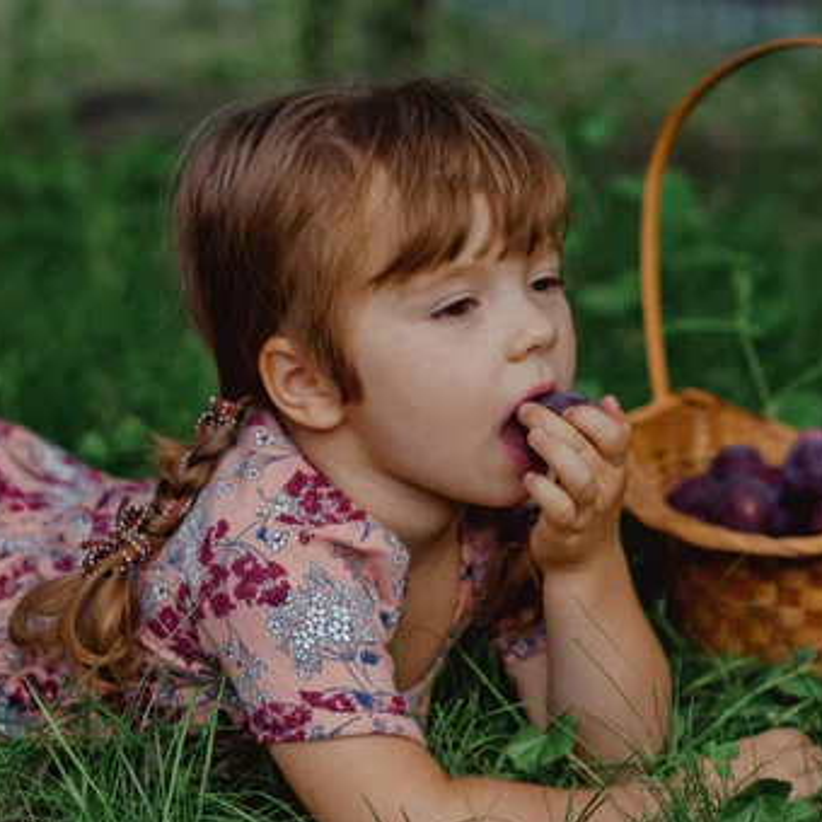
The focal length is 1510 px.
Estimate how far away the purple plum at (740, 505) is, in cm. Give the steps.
Edge pixels: (715, 506), (774, 505)
Actual size ≈ 8.9 cm
Size in pixels = √((774 - 715)² + (506 - 505)²) = 59 px
Distance from the camera = focal length · actual size / size in pixels = 1510 · 8.9 / 59 = 227.8 cm
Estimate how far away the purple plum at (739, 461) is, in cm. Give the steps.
Edge pixels: (707, 473), (771, 470)
Actual size ≈ 10.2 cm
Size in pixels = √((771 - 707)² + (473 - 470)²) = 64 px
Distance from the camera = focal length · actual size / size in pixels = 1510 · 10.2 / 64 = 240.7 cm
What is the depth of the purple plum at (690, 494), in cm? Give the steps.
Edge pixels: (672, 488), (715, 504)
Actual size ≈ 7.1 cm
Size in pixels = √((715 - 672)² + (504 - 488)²) = 46 px
Distance from the camera = focal length · actual size / size in pixels = 1510 · 7.1 / 46 = 233.1 cm
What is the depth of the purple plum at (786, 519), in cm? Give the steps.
Edge pixels: (769, 526), (809, 526)
Actual size ≈ 6.2 cm
Size in pixels = 809 - 769 = 40 px
Distance from the camera = focal length · actual size / size in pixels = 1510 · 6.2 / 40 = 234.1 cm
